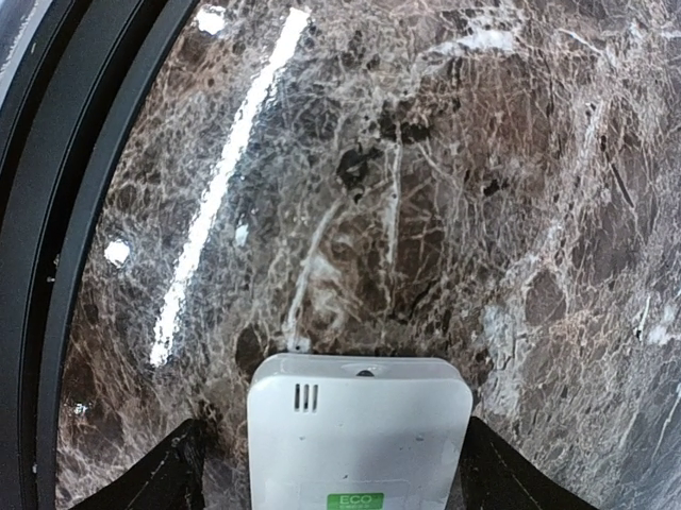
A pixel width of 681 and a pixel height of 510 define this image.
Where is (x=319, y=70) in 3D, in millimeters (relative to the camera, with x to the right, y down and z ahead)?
(-3, -48, 87)

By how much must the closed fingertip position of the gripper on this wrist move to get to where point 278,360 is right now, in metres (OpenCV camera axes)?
(-0.013, -0.026, -0.008)

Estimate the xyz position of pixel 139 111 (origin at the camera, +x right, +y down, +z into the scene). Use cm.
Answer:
(-5.3, -4.0, 8.6)

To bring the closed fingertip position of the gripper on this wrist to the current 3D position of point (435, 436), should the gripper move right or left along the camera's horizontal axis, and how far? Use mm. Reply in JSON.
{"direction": "right", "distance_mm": 25}

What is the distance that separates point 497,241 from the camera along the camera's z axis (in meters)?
0.093

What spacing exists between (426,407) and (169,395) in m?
0.071

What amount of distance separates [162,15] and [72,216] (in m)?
0.065

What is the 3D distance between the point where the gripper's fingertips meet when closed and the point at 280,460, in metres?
0.021

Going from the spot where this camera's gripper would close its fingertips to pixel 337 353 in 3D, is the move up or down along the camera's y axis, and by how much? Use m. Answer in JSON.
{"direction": "up", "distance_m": 0.026}

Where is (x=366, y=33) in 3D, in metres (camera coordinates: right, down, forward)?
(0.010, -0.060, 0.086)

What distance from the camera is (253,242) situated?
0.297 feet

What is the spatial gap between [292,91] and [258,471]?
9.6 cm

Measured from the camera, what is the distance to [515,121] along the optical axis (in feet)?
0.294

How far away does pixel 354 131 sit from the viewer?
8.9 centimetres

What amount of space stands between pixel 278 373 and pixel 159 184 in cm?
5.7

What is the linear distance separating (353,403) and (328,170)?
2.21 inches

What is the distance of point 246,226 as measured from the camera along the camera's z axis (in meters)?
0.090

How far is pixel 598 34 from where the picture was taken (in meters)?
0.087

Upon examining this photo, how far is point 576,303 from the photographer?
0.314 ft

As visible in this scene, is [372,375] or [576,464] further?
[576,464]

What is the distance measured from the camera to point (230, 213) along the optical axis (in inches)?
3.53

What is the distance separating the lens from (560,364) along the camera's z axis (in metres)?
0.098

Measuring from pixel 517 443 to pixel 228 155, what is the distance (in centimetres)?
12.6
